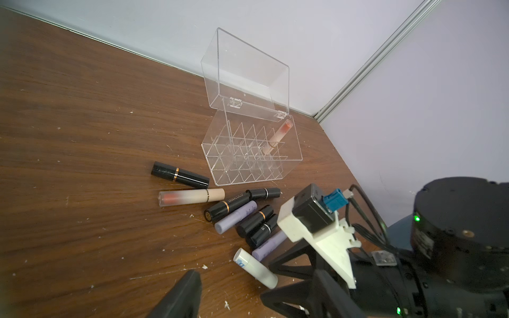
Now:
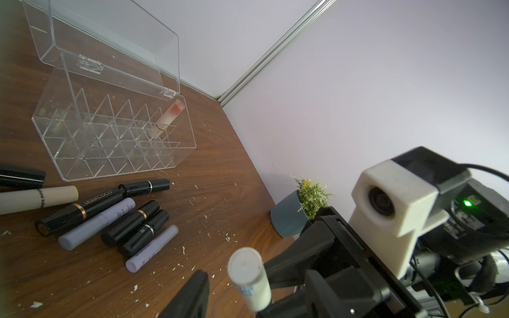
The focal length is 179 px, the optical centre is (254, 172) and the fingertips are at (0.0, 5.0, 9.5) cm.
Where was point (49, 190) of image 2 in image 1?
[211, 190]
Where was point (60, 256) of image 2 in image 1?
[215, 237]
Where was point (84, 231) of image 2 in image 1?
[228, 222]
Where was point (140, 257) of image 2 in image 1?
[262, 250]
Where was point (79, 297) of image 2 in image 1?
[225, 270]
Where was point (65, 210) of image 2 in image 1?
[218, 205]
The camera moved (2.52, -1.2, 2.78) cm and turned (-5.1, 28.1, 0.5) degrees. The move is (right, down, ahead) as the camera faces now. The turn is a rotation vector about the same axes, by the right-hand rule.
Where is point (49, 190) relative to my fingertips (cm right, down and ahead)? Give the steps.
In image 1: (211, 190)
Lens distortion: small
With the camera's turn undone = (211, 190) rotated by (5.1, -28.1, -0.5) degrees = (96, 178)
Disparity in x = 96 - 49 = 47 px
Pixels from centre = 96 - 254 = -158 px
Depth = (focal length * move right - pixels from centre * move ahead) / disparity = (179 * 2.52 - (-158) * 2.78) / 47 = (451.08 - (-439.24)) / 47 = 890.32 / 47 = 18.9 cm
Right of the camera ≈ -21.7 cm
Down from the camera ≈ 1.7 cm
From the fingertips = (right, down, depth) - fingertips = (-21.7, 1.7, 18.9) - (0.0, 5.0, 9.5) = (-21.7, -3.3, 9.4) cm
Would closing now pinch that exact spot? no
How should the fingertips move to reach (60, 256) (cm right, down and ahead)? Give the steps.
In image 1: (215, 237)
Lens distortion: small
With the camera's turn undone = (215, 237) rotated by (5.1, -28.1, -0.5) degrees = (106, 235)
Disparity in x = 106 - 60 = 46 px
Pixels from centre = 106 - 254 = -148 px
Depth = (focal length * move right - pixels from centre * move ahead) / disparity = (179 * 2.52 - (-148) * 2.78) / 46 = (451.08 - (-411.44)) / 46 = 862.52 / 46 = 18.8 cm
Right of the camera ≈ -20.6 cm
Down from the camera ≈ 8.2 cm
From the fingertips = (right, down, depth) - fingertips = (-20.6, 8.2, 18.8) - (0.0, 5.0, 9.5) = (-20.6, 3.2, 9.3) cm
Would closing now pinch that exact spot? no
